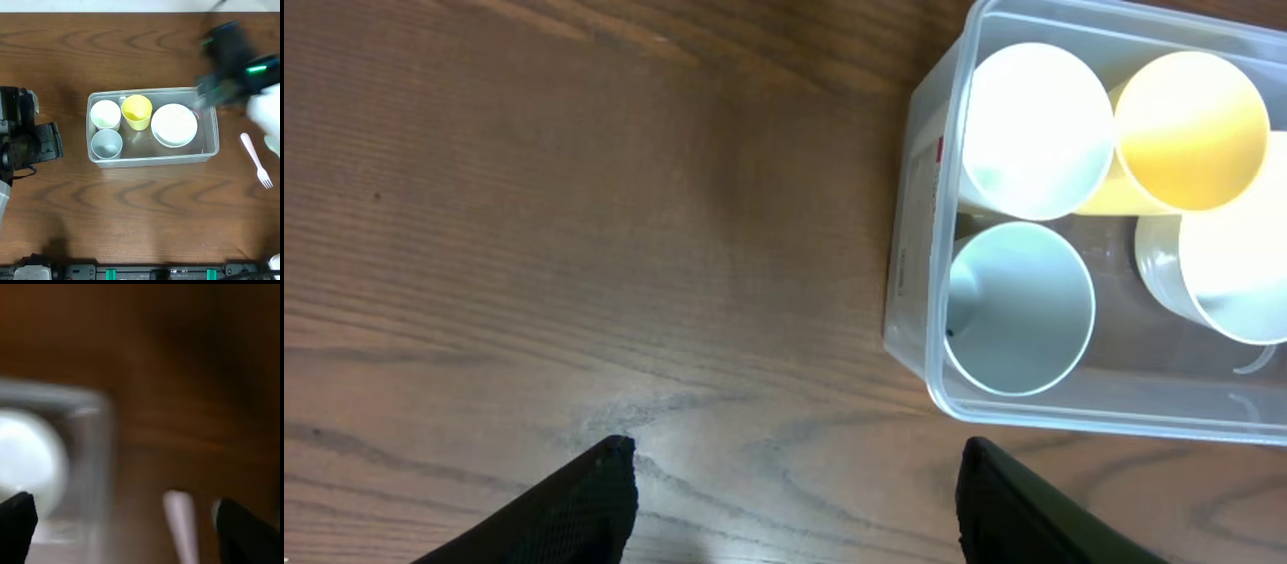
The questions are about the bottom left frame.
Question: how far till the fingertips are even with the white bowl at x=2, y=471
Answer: In the pointing direction, the distance still to close between the jaws and the white bowl at x=2, y=471 is 16.7 cm.

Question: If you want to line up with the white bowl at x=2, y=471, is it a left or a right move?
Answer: Measured against the claw, the white bowl at x=2, y=471 lies left.

